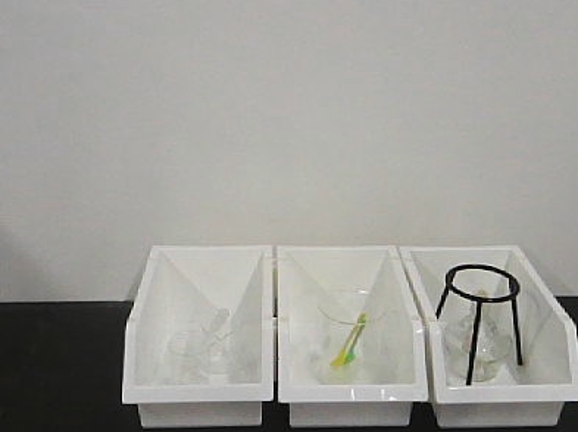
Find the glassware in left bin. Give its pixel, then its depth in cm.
(191, 356), 87.8 cm
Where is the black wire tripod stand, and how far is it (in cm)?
(450, 290), 92.5 cm
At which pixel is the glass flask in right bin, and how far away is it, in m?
(490, 337), 0.848 m
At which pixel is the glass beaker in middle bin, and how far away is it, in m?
(344, 322), 0.938 m
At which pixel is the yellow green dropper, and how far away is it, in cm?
(346, 357), 85.6 cm
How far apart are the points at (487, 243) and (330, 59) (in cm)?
33.2
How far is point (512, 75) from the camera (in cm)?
90.8
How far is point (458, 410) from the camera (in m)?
0.77
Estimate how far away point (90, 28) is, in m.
0.87
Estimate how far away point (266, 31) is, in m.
0.88
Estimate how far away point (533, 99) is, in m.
0.92
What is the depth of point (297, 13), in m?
0.87
